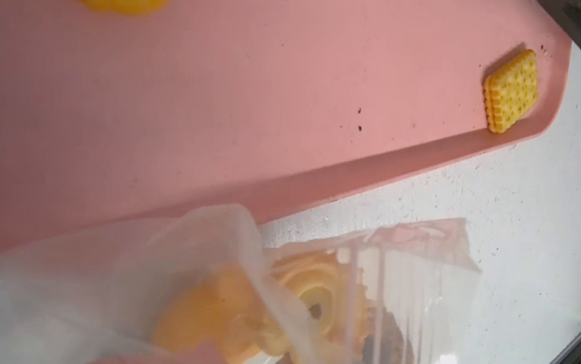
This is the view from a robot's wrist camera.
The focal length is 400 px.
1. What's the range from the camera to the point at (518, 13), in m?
0.224 meters from the camera.
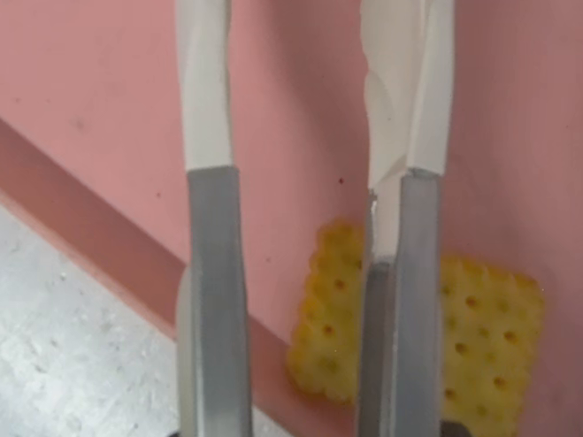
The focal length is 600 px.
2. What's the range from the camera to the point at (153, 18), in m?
0.129 meters from the camera.
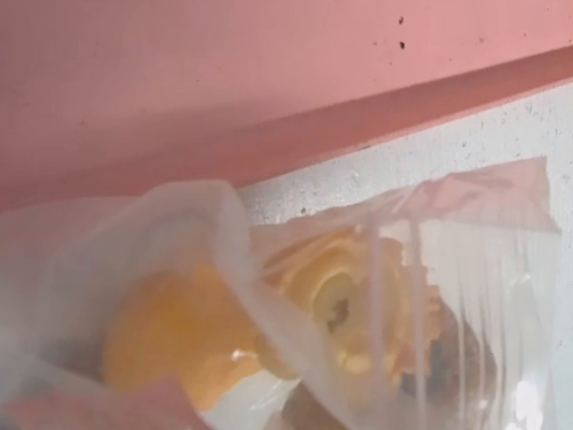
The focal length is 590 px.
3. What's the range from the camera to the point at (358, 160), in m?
0.192 meters from the camera.
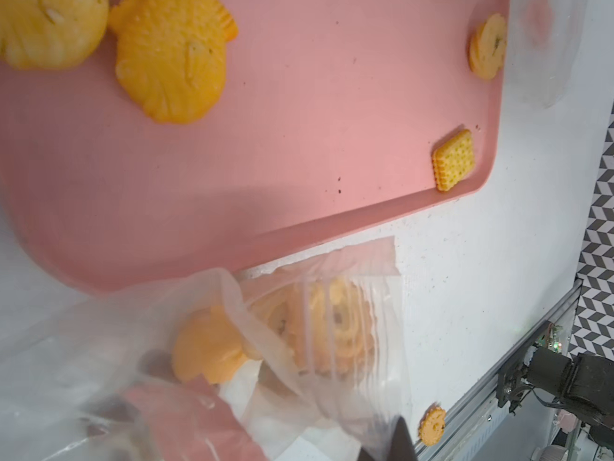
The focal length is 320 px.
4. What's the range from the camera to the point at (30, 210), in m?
0.130 meters from the camera.
